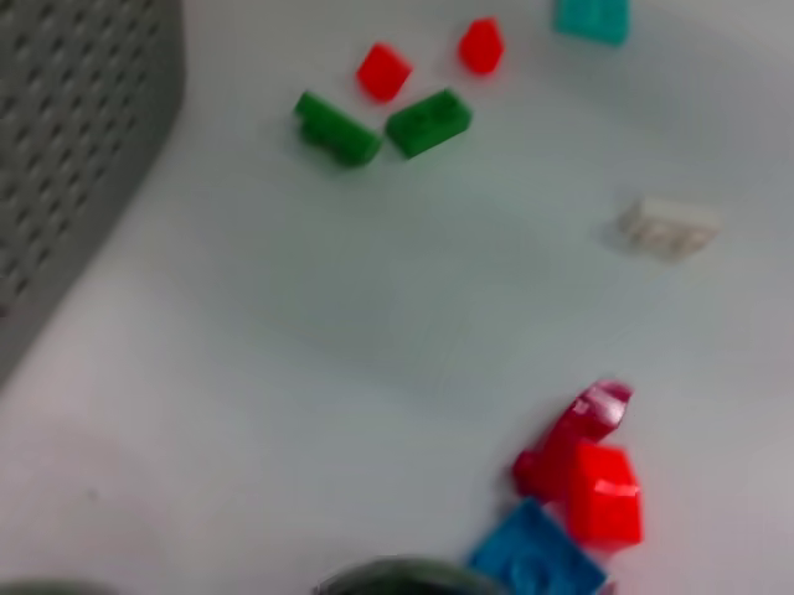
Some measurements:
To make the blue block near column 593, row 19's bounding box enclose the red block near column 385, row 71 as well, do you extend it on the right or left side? left
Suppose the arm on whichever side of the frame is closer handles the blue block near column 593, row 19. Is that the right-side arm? yes
